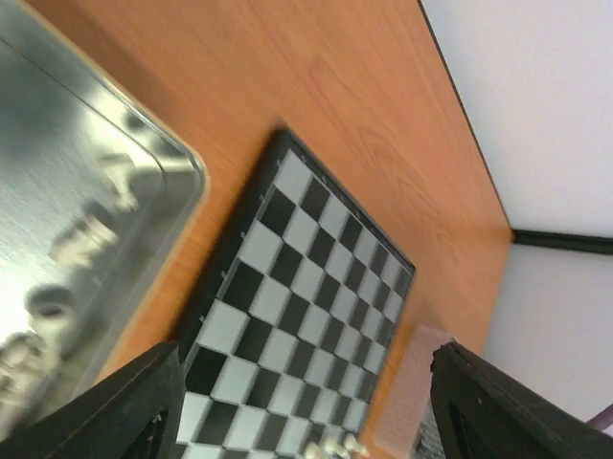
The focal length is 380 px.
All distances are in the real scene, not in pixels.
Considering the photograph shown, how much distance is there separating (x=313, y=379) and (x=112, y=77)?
0.290 meters

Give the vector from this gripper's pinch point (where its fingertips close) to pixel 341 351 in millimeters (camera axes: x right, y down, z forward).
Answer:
(37, 87, 283)

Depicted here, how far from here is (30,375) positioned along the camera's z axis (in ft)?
0.611

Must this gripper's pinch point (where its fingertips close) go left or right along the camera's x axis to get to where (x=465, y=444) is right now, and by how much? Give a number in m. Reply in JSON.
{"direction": "right", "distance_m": 0.034}

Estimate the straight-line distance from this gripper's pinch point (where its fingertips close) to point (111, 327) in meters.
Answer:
0.131

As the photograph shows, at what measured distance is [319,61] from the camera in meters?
0.336

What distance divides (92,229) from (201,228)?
0.078 metres

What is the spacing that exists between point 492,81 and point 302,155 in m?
0.408

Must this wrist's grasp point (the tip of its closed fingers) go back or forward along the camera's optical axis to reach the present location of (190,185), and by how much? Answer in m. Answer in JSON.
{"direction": "forward", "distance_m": 0.113}

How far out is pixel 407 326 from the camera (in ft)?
1.689

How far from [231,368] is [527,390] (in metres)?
0.242

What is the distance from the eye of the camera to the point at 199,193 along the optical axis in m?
0.200

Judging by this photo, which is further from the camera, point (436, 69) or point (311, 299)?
point (436, 69)

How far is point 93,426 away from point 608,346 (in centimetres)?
91.3

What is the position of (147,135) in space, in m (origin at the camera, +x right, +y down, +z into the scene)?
(-0.088, -0.054, 0.209)

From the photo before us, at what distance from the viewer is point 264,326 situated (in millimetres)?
297

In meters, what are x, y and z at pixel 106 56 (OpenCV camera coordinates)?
(-0.112, -0.099, 0.210)

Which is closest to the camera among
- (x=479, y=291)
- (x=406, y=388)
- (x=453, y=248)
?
(x=406, y=388)

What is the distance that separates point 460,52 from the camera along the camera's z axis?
53.5 centimetres

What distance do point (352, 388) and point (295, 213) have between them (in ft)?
0.698

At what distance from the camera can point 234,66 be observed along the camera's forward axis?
27.2 cm

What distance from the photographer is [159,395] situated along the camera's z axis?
0.085 meters

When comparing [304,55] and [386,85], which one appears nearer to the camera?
[304,55]

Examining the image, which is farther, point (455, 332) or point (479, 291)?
point (479, 291)

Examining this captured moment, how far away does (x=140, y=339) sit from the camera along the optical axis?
0.790 feet

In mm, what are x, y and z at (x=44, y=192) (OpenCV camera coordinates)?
(-134, -20, 192)

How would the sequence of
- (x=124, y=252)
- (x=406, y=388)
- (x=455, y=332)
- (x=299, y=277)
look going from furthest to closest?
(x=455, y=332) → (x=406, y=388) → (x=299, y=277) → (x=124, y=252)
